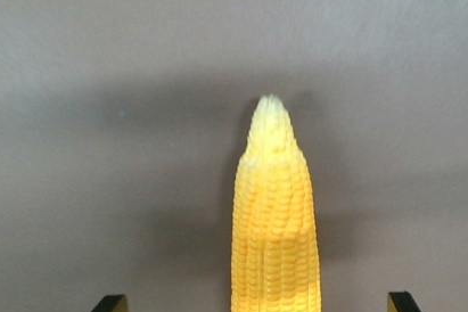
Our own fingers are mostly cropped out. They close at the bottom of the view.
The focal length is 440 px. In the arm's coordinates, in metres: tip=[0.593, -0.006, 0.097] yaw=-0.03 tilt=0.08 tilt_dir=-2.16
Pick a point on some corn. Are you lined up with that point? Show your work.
Corn: pixel (274, 267)
Where the gripper would land: (269, 241)
Offset right in the picture ~ 0.001 m
Offset up in the picture ~ -0.014 m
Picture right, in the arm's axes = (cos(yaw), sin(yaw)) = (cos(-0.03), sin(-0.03)) = (1.000, -0.030)
Picture up, in the arm's axes = (-sin(yaw), cos(yaw)) = (0.030, 1.000)
Move = offset right * picture right + offset up * picture up = 0.001 * (1.000, -0.030) + (-0.014) * (0.030, 1.000) = (0.001, -0.014) m
Target = tip + move = (0.593, -0.006) + (0.001, -0.014) = (0.594, -0.020) m
Distance to move = sqrt(0.001**2 + (-0.014)**2) = 0.014 m
Lined up (within 0.02 m)? 0.014 < 0.02, so yes
